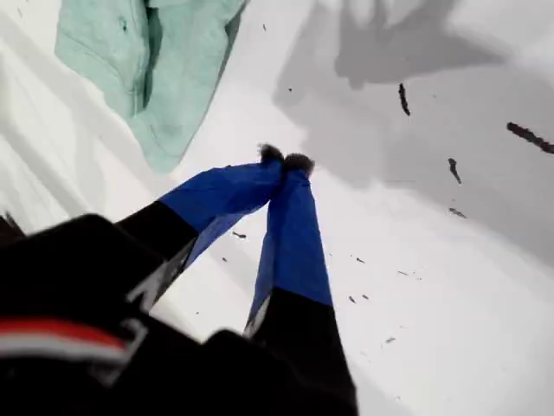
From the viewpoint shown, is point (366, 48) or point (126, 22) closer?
point (366, 48)

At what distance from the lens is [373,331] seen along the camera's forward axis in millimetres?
262

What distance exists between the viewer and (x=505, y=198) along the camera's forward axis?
0.174 meters

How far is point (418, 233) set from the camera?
0.210 meters

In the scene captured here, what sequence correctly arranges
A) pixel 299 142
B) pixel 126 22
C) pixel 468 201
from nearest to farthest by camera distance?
pixel 468 201 < pixel 299 142 < pixel 126 22

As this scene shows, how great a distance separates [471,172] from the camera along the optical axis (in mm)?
179

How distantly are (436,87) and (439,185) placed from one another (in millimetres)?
43

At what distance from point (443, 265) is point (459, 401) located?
8.8 centimetres

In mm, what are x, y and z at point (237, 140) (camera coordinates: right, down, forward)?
(-24, -44, 274)

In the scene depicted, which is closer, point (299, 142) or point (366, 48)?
point (366, 48)

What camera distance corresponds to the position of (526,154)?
161 mm

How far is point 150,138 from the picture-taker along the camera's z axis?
1.158 feet

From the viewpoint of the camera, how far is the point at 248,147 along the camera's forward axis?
26.9 centimetres

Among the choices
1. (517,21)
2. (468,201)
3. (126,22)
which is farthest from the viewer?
(126,22)

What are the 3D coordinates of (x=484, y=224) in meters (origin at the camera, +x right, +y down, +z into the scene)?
(0.091, 0.007, 0.184)

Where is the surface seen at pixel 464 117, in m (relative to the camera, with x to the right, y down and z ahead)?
(0.076, -0.036, 0.171)

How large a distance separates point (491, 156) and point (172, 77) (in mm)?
211

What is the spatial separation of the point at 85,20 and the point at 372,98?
0.851 feet

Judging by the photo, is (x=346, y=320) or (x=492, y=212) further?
(x=346, y=320)

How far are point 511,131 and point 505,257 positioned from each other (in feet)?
0.185

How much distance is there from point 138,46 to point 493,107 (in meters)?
0.237

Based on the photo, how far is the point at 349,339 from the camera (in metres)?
0.282

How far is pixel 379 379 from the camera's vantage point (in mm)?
278
